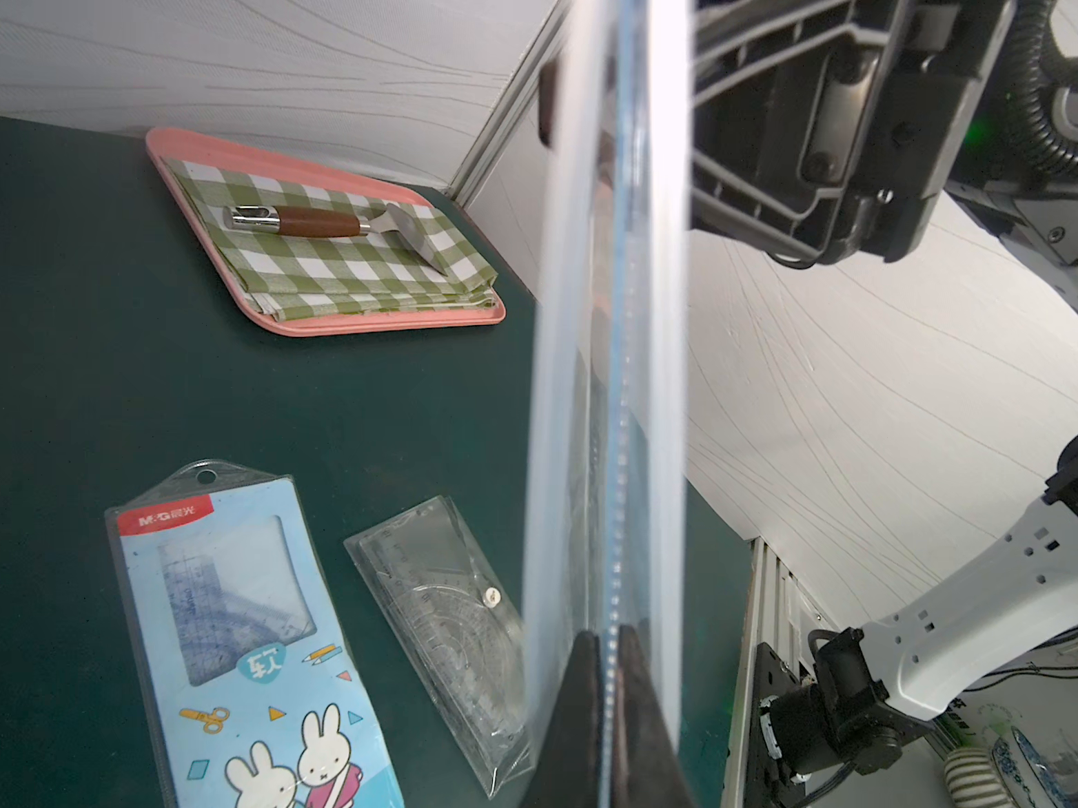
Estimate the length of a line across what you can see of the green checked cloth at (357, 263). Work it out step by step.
Physical size ≈ 28.6 cm
Endpoints: (210, 236), (492, 288)
Size in the image = √((492 − 210)² + (288 − 236)²) = 287 px
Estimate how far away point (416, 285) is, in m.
0.515
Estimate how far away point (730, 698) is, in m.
0.476
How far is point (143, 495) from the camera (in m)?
0.249
